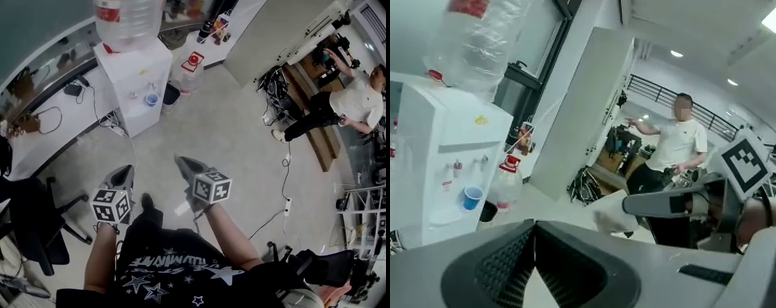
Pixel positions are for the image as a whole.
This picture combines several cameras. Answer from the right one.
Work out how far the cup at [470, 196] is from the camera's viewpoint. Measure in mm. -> The depth is 503 millimeters.
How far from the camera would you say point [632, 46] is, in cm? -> The camera is 160.0 centimeters from point [632, 46].
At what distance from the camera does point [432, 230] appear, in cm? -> Depth: 37.6 centimeters.
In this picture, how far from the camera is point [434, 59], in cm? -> Looks like 28.9 centimeters.
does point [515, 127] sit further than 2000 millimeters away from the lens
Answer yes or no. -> no
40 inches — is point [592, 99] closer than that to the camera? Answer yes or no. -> no
